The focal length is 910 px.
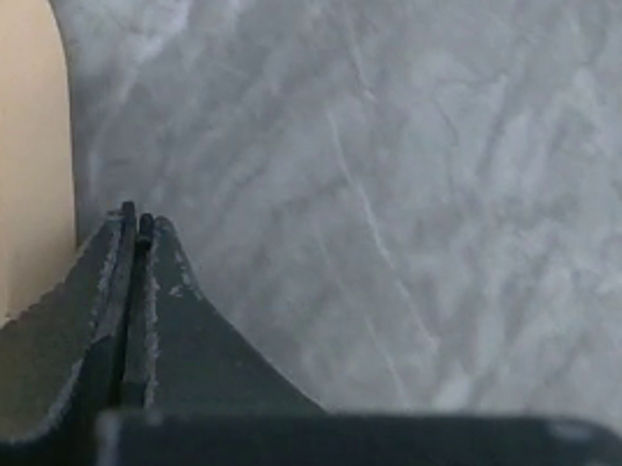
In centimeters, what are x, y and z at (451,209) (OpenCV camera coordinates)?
(2.7, -0.5, 18.4)

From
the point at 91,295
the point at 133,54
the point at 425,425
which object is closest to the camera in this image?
the point at 425,425

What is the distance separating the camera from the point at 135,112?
15.5cm

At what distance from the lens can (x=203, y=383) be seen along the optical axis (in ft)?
0.270

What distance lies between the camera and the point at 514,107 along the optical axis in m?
0.194

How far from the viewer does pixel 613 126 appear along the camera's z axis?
0.675ft

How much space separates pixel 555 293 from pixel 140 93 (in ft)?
0.311

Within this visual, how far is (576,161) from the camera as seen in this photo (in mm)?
200

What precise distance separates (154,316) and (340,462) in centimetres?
6.7

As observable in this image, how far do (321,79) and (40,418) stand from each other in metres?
0.114

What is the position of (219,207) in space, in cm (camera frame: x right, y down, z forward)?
(-1.6, -0.5, 16.2)

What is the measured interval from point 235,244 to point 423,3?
2.53 inches

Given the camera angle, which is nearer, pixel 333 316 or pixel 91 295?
pixel 91 295

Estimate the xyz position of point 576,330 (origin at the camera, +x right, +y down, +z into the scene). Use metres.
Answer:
(0.053, 0.019, 0.197)

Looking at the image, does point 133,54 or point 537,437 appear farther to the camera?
point 133,54

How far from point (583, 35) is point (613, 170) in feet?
0.097

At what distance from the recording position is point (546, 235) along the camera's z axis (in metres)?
0.195

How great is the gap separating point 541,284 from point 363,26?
63 millimetres

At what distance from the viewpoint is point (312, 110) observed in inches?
6.75

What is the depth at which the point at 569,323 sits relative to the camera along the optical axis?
0.644 feet

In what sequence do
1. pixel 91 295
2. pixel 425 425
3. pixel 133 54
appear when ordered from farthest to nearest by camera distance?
pixel 133 54
pixel 91 295
pixel 425 425

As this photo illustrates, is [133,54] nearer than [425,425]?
No

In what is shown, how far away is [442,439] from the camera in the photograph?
3.5cm
